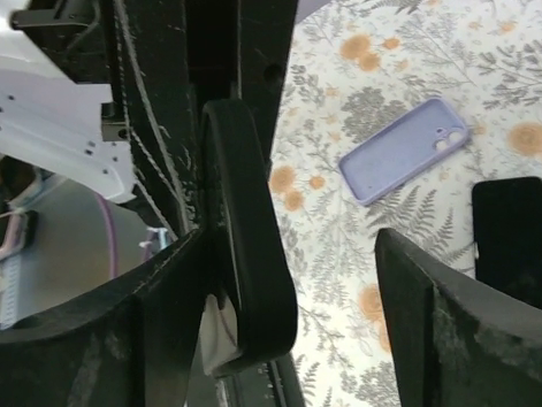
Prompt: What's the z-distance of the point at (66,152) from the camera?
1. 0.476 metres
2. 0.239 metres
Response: 1

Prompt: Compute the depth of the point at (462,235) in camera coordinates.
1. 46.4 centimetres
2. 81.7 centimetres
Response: 1

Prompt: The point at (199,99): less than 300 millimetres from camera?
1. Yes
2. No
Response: 1

